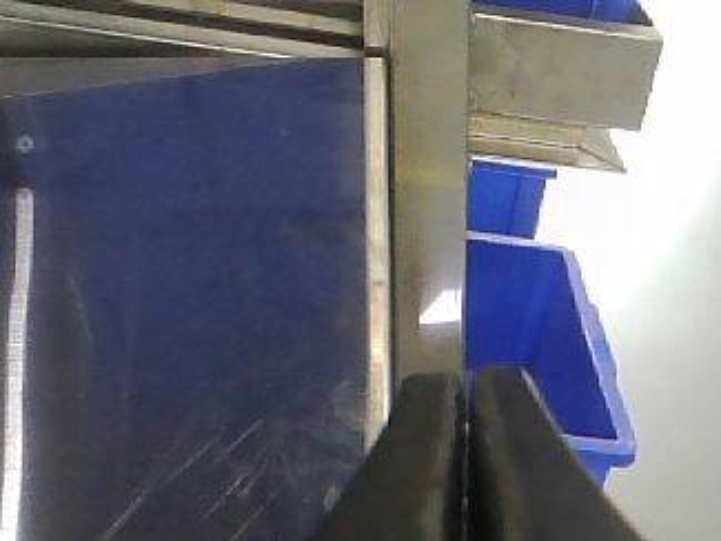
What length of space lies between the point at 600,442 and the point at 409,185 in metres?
0.443

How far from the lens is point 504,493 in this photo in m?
0.091

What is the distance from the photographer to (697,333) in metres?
1.713

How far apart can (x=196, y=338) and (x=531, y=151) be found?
0.415 m

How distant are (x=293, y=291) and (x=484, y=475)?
33.2 centimetres

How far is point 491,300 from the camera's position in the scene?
4.419 feet

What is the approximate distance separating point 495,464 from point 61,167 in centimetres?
45.6

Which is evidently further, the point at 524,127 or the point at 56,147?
the point at 524,127

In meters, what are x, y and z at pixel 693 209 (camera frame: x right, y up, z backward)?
(0.628, 0.114, -2.035)

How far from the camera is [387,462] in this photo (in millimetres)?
97

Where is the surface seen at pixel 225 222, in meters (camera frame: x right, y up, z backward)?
(-0.057, 0.021, -0.474)

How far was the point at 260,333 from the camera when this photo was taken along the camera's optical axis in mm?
403

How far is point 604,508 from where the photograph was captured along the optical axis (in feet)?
0.291

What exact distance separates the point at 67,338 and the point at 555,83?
41.8cm

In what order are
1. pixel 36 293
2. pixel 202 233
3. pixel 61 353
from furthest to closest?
1. pixel 202 233
2. pixel 36 293
3. pixel 61 353

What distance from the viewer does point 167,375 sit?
383 millimetres

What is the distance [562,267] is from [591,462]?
0.361m

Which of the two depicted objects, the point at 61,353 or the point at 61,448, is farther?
the point at 61,353

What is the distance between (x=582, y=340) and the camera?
1212mm

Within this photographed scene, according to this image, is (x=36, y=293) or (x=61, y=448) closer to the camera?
(x=61, y=448)

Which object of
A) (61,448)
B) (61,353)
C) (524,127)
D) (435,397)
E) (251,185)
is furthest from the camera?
(524,127)

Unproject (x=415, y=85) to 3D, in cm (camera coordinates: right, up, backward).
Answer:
(3.3, 11.2, -65.6)

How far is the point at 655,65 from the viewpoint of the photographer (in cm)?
70.0
